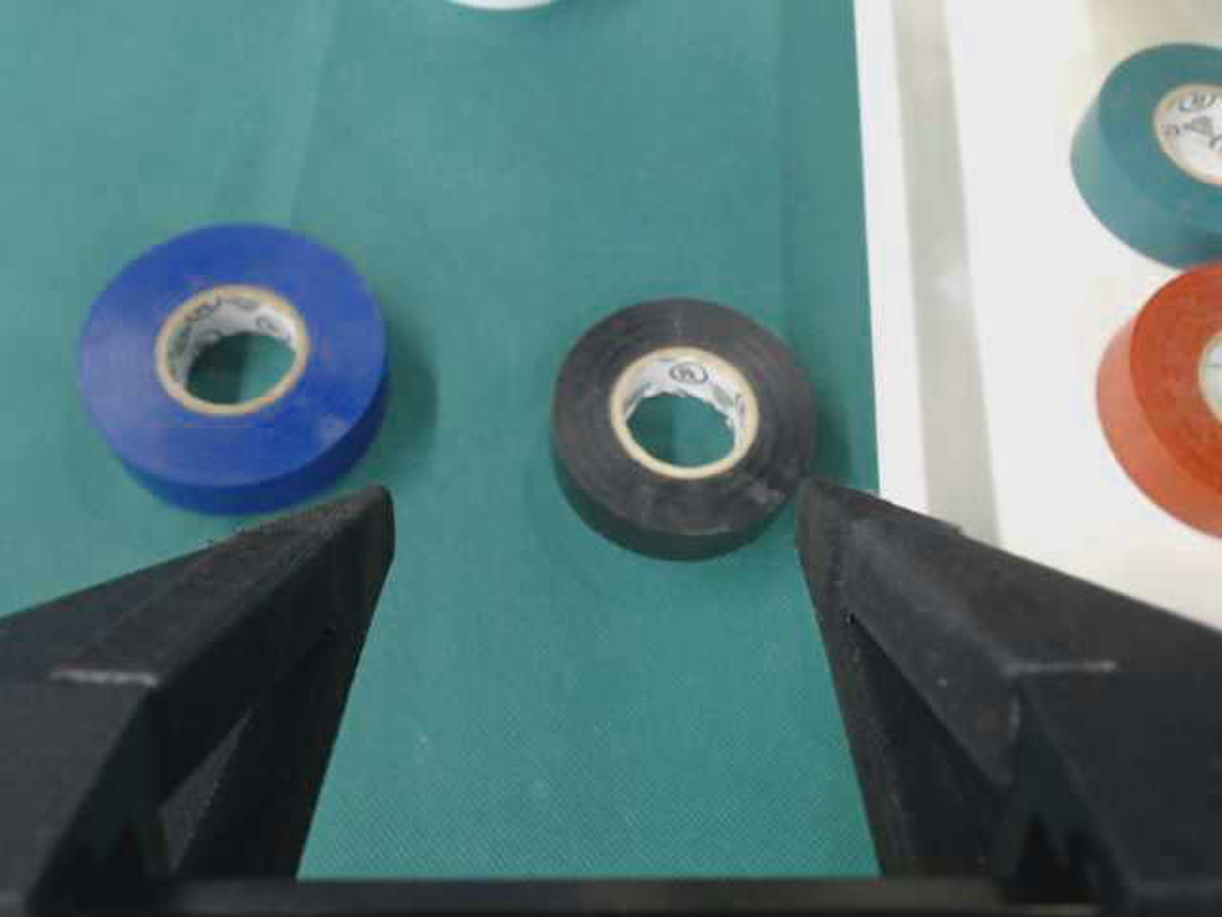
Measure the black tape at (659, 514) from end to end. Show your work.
True size ~ 6.5 cm
Endpoints: (552, 429), (814, 429)
Apparent size = 814 - 552 = 262 px
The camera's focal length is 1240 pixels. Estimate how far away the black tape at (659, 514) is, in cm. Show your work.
Depth = focal length * true size / apparent size = 1240 * 6.5 / 262 = 30.8 cm
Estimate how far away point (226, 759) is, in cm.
12.4
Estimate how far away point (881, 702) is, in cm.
12.7
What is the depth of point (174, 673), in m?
0.096
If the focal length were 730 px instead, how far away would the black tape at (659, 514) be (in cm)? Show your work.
Depth = focal length * true size / apparent size = 730 * 6.5 / 262 = 18.1 cm
